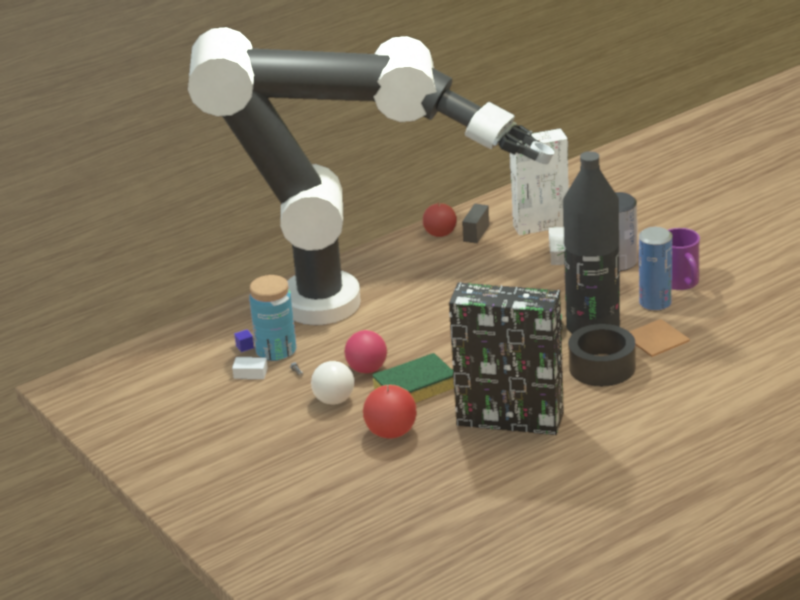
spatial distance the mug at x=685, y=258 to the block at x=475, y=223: 0.39 m.
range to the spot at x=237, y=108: 3.22 m.
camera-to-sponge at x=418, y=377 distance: 3.22 m.
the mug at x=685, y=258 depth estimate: 3.41 m.
